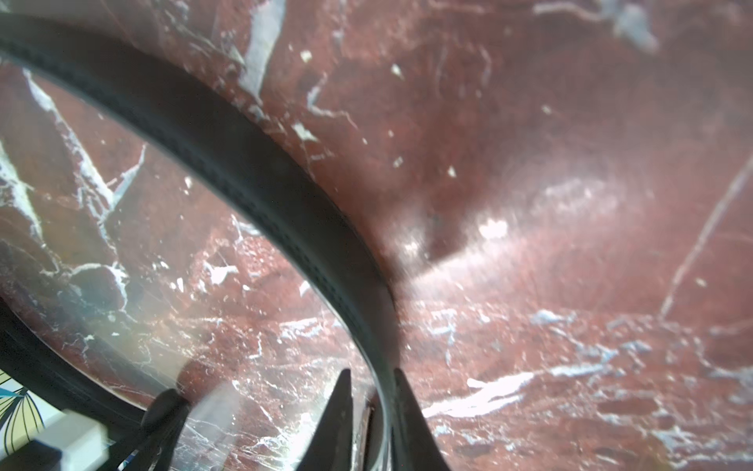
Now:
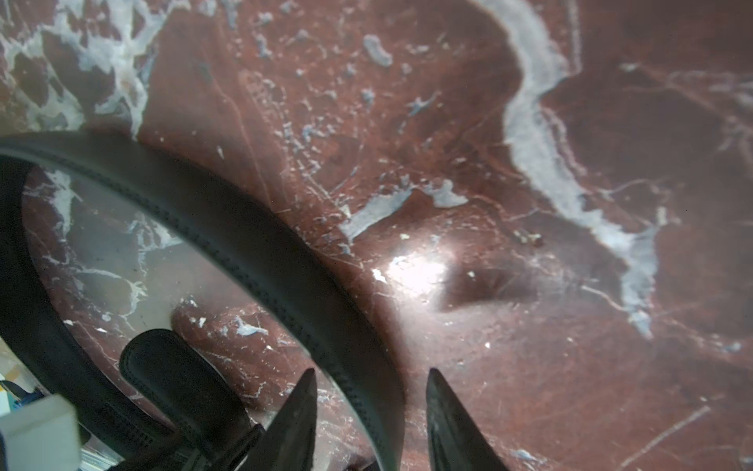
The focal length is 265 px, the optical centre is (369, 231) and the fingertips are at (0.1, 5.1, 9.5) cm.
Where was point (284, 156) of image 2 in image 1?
[148, 7]
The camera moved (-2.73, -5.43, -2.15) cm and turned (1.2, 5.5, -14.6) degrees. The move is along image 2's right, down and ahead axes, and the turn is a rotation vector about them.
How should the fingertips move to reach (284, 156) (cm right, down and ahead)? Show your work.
In image 1: (148, 7)
Lens distortion: small
With the camera's turn undone = (148, 7) rotated by (-1.2, -5.5, 14.6) degrees = (176, -55)
Parallax in y = -55 - 156 = -211 px
Pixels from centre = -55 - 231 = -286 px
Depth = (focal length * move down - pixels from centre * move ahead) / parallax = (265 * (-5.43) - (-286) * (-2.15)) / (-211) = (-1438.95 - 614.9) / (-211) = -2053.85 / (-211) = 9.7 cm
Right of the camera ~ -3.1 cm
Down from the camera ~ -2.6 cm
From the fingertips = (right, down, depth) - fingertips = (-3.1, -2.6, 9.7) - (0.1, 5.1, 9.5) = (-3.2, -7.7, 0.2) cm
If I closed now, would that point be between the fingertips? no
